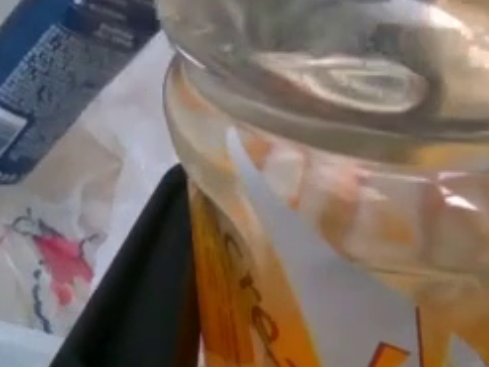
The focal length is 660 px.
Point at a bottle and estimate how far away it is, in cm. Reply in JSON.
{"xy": [80, 24], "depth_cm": 29.1}
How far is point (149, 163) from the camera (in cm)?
42.4
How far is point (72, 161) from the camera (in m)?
0.409
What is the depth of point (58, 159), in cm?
40.3
